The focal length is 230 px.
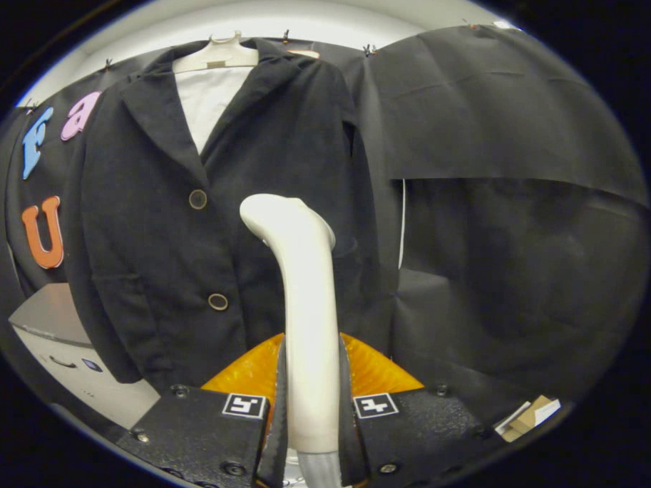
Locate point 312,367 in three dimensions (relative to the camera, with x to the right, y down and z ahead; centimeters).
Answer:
(-0.6, 7.0, 9.8)

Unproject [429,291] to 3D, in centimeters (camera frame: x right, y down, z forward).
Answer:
(37.9, 19.8, 75.8)

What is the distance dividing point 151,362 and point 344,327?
10.71 inches

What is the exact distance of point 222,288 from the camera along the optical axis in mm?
223

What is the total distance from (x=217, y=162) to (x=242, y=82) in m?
0.143

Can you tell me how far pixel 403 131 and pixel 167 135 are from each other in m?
0.745

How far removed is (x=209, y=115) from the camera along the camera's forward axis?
208 millimetres

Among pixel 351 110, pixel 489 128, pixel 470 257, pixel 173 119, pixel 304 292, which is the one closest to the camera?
pixel 304 292

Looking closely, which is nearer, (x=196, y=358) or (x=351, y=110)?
(x=196, y=358)

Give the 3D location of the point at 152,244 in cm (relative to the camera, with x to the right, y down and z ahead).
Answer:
(-18.4, 0.1, 19.4)

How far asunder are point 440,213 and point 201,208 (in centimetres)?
69.6

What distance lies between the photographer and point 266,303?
24.3 cm

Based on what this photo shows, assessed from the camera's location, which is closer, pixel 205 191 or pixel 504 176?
pixel 205 191

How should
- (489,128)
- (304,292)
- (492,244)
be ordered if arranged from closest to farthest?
(304,292)
(489,128)
(492,244)

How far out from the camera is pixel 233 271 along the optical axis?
0.227m

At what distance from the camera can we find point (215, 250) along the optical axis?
219mm

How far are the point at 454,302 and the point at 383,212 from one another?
460 mm

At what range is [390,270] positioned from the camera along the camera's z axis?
869 mm

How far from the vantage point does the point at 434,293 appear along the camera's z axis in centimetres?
74.2

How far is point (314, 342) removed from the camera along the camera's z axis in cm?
10.9

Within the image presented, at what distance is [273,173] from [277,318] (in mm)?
190

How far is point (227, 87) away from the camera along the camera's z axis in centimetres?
20.8

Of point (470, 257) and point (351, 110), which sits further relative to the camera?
point (470, 257)
